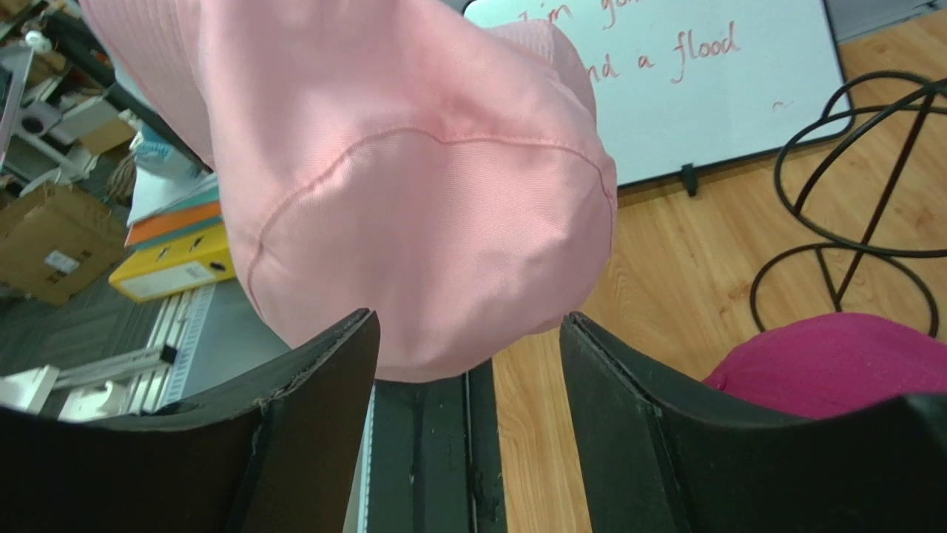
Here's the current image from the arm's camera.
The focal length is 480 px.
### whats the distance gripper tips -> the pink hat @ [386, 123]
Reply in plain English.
The pink hat @ [386, 123] sits 78 mm from the gripper's fingertips.

